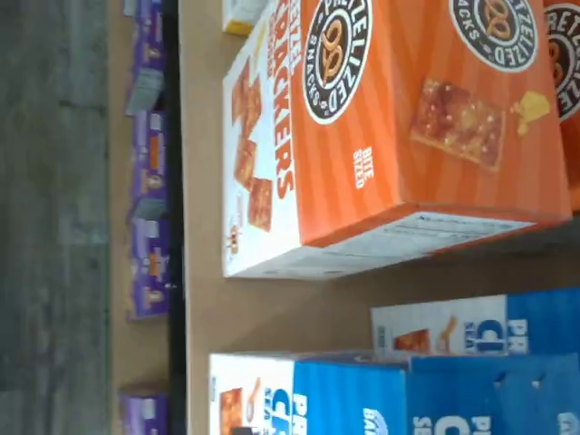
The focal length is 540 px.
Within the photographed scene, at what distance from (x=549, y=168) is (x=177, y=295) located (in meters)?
0.271

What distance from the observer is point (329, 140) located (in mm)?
211

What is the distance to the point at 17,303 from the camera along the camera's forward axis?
3.119 feet

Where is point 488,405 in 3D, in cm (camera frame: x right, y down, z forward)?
(5.4, 5.1, 15.7)

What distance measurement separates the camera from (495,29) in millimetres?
190

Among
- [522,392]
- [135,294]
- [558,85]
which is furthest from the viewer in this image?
[135,294]

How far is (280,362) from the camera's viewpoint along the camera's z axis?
0.771 ft

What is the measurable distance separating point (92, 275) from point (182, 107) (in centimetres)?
72.1

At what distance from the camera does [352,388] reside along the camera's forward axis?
0.178 metres

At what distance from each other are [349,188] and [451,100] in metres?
0.045

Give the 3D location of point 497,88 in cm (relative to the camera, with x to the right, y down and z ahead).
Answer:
(6.8, -4.7, 18.6)

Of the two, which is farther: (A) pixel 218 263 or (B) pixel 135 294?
(B) pixel 135 294

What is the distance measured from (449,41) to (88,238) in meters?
0.945

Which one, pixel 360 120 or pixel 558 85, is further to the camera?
pixel 558 85

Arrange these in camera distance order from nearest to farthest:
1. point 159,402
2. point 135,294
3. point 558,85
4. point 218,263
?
point 558,85 < point 218,263 < point 159,402 < point 135,294

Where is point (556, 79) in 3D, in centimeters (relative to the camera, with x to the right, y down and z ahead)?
(12.1, -6.9, 25.7)

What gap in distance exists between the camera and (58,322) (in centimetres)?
96.8

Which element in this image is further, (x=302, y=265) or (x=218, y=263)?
(x=218, y=263)

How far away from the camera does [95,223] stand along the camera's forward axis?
1.026m

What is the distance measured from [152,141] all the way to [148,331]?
339mm

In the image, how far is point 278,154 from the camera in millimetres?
263

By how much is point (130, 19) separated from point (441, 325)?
967 mm

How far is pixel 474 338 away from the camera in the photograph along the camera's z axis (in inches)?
11.42
